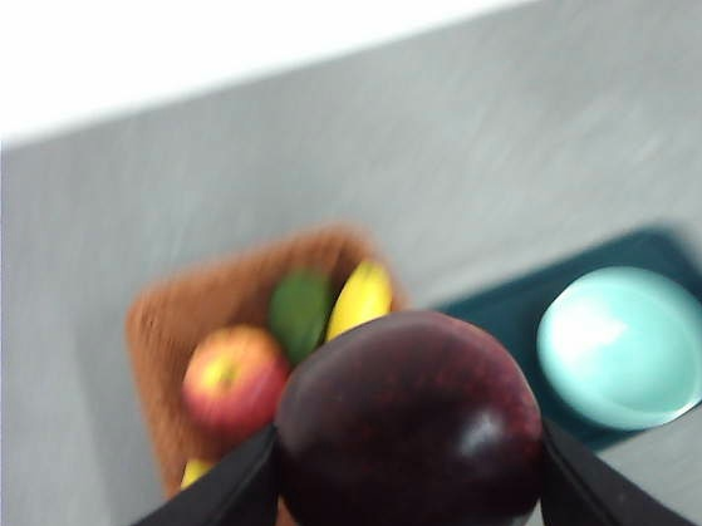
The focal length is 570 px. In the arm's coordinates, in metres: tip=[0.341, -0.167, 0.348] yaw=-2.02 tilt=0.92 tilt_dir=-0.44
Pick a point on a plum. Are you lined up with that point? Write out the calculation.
Plum: pixel (407, 471)
Spot straight below the gripper: (415, 438)
Offset right in the picture ≈ -0.001 m
Offset up in the picture ≈ -0.015 m
Picture right, in the arm's axes = (cos(yaw), sin(yaw)) = (cos(-2.02), sin(-2.02)) = (-0.434, -0.901)
Picture up, in the arm's axes = (-sin(yaw), cos(yaw)) = (0.901, -0.434)
Move = offset right * picture right + offset up * picture up = -0.001 * (-0.434, -0.901) + (-0.015) * (0.901, -0.434) = (-0.013, 0.007) m
Target = tip + move = (0.341, -0.167) + (-0.013, 0.007) = (0.328, -0.160) m
Length of the move = sqrt((-0.013)^2 + 0.007^2) = 0.015 m
Lined up (within 0.02 m)? 0.015 < 0.02, so yes
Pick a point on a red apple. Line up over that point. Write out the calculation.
Red apple: pixel (234, 377)
Spot straight below the gripper: (415, 438)
Offset right in the picture ≈ -0.123 m
Offset up in the picture ≈ 0.123 m
Picture right, in the arm's axes = (cos(yaw), sin(yaw)) = (cos(-2.02), sin(-2.02)) = (-0.434, -0.901)
Picture up, in the arm's axes = (-sin(yaw), cos(yaw)) = (0.901, -0.434)
Move = offset right * picture right + offset up * picture up = -0.123 * (-0.434, -0.901) + 0.123 * (0.901, -0.434) = (0.164, 0.057) m
Target = tip + move = (0.341, -0.167) + (0.164, 0.057) = (0.505, -0.110) m
Length of the move = sqrt(0.164^2 + 0.057^2) = 0.174 m
Lined up already (within 0.02 m)? 0.174 >= 0.02, so no
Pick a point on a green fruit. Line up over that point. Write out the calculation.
Green fruit: pixel (303, 315)
Spot straight below the gripper: (415, 438)
Offset right in the picture ≈ -0.084 m
Offset up in the picture ≈ 0.176 m
Picture right, in the arm's axes = (cos(yaw), sin(yaw)) = (cos(-2.02), sin(-2.02)) = (-0.434, -0.901)
Picture up, in the arm's axes = (-sin(yaw), cos(yaw)) = (0.901, -0.434)
Move = offset right * picture right + offset up * picture up = -0.084 * (-0.434, -0.901) + 0.176 * (0.901, -0.434) = (0.195, -0.001) m
Target = tip + move = (0.341, -0.167) + (0.195, -0.001) = (0.536, -0.168) m
Length of the move = sqrt(0.195^2 + (-0.001)^2) = 0.195 m
Lined up already (within 0.02 m)? 0.195 >= 0.02, so no
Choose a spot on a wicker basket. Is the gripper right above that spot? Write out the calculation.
Wicker basket: pixel (165, 338)
Spot straight below the gripper: (415, 438)
Offset right in the picture ≈ -0.189 m
Offset up in the picture ≈ 0.166 m
Picture right, in the arm's axes = (cos(yaw), sin(yaw)) = (cos(-2.02), sin(-2.02)) = (-0.434, -0.901)
Picture up, in the arm's axes = (-sin(yaw), cos(yaw)) = (0.901, -0.434)
Move = offset right * picture right + offset up * picture up = -0.189 * (-0.434, -0.901) + 0.166 * (0.901, -0.434) = (0.232, 0.098) m
Target = tip + move = (0.341, -0.167) + (0.232, 0.098) = (0.573, -0.069) m
Length of the move = sqrt(0.232^2 + 0.098^2) = 0.252 m
Lined up (within 0.02 m)? 0.252 >= 0.02, so no
